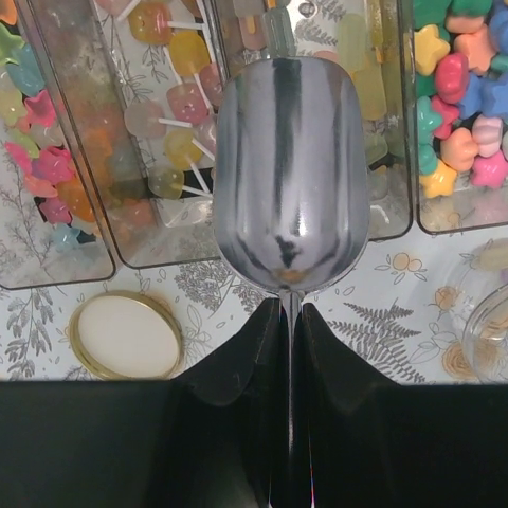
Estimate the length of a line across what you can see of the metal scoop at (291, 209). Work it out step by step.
True size ≈ 10.4 cm
Edges: (291, 58), (291, 456)
Size in the image = 456 - 58 = 398 px
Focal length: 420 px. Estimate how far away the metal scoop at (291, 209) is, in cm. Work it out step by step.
Distance from the camera = focal length * true size / size in the image = 420 * 10.4 / 398 = 11.0 cm
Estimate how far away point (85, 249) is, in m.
0.29
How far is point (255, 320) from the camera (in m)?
0.12
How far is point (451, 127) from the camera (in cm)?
22.8
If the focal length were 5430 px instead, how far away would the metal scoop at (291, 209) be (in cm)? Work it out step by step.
Distance from the camera = focal length * true size / size in the image = 5430 * 10.4 / 398 = 141.9 cm
